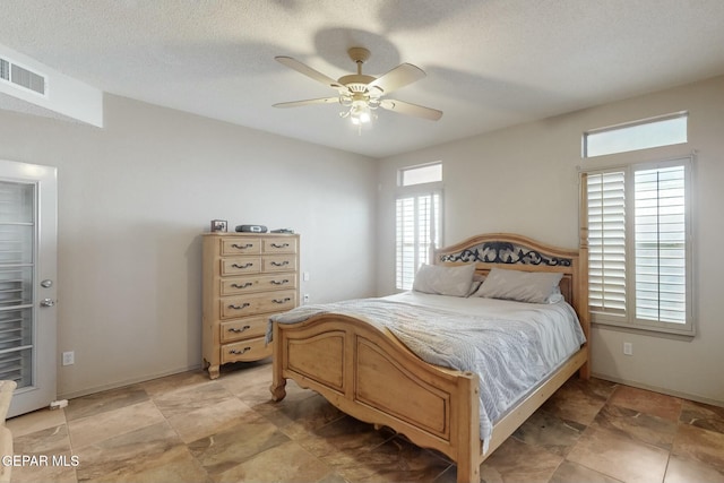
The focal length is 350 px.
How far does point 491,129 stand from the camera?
4.32m

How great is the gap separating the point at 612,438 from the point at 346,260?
12.0 feet

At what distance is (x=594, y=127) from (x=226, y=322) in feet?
14.0

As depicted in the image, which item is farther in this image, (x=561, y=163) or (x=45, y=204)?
(x=561, y=163)

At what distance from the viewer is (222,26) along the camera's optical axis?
2.28 meters

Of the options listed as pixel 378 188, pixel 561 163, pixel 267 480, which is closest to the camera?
pixel 267 480

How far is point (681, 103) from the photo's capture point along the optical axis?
3.12 m

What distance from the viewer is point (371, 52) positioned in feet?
8.45

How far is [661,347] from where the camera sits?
3.20 metres

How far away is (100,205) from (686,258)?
17.3 ft

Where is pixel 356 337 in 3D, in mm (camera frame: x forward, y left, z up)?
(2441, 35, -668)

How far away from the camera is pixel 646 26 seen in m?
2.26

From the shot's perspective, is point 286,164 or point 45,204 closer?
point 45,204

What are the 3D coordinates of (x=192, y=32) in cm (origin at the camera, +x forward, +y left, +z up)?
(234, 113, 139)

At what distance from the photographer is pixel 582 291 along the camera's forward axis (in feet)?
11.7

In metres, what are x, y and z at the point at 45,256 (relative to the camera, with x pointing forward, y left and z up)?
(2.92, 2.63, -0.12)

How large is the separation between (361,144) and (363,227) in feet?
4.33

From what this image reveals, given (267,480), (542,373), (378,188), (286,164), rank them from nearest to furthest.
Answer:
(267,480) → (542,373) → (286,164) → (378,188)

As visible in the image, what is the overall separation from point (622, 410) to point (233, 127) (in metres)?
4.73

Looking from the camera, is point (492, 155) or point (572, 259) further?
point (492, 155)

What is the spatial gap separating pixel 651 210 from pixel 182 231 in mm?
4618

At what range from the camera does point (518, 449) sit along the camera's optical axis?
2354 millimetres

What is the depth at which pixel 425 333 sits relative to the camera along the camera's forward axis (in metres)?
2.28
